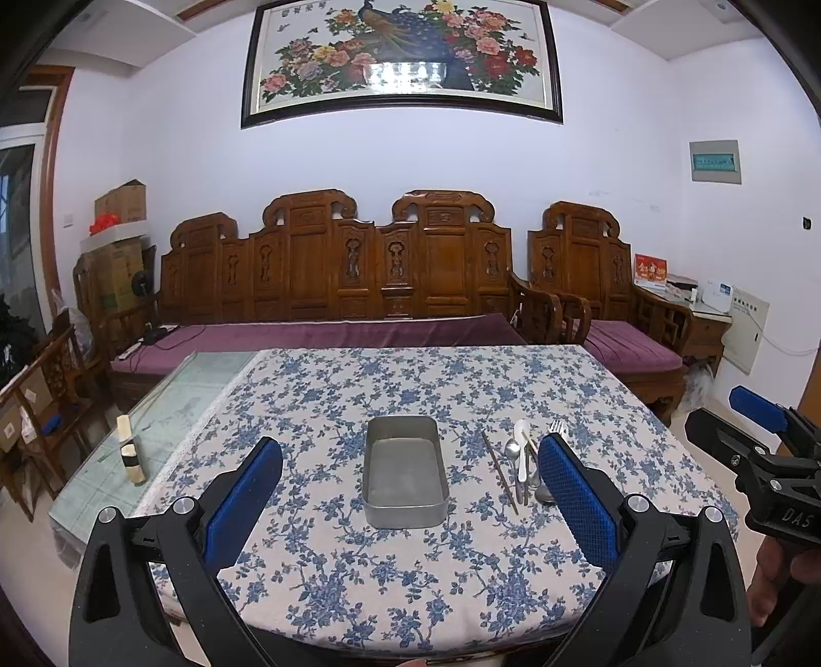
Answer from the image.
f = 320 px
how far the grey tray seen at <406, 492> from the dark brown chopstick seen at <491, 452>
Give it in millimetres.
178 millimetres.
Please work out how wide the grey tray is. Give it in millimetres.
136 millimetres.
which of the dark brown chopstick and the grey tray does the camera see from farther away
The dark brown chopstick.
